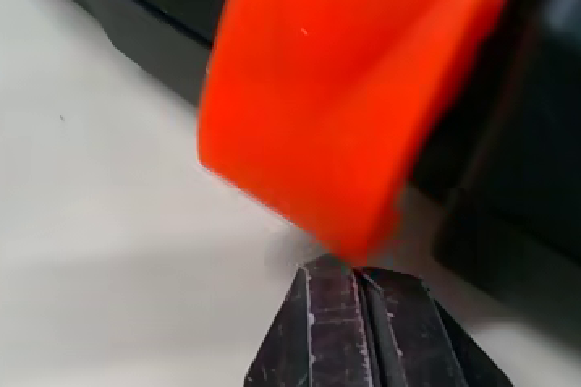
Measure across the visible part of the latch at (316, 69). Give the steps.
Actual size ≈ 2.9 cm
Edges: (220, 21), (432, 127)
Size in the image = √((432 − 220)² + (127 − 21)²) = 237 px
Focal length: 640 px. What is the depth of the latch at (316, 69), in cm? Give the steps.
Depth = focal length × actual size ÷ size in the image = 640 × 2.9 ÷ 237 = 7.8 cm
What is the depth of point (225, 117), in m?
0.08
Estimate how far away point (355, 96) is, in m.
0.07
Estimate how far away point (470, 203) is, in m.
0.08
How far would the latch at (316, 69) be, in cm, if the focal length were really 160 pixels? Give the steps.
Depth = focal length × actual size ÷ size in the image = 160 × 2.9 ÷ 237 = 2.0 cm
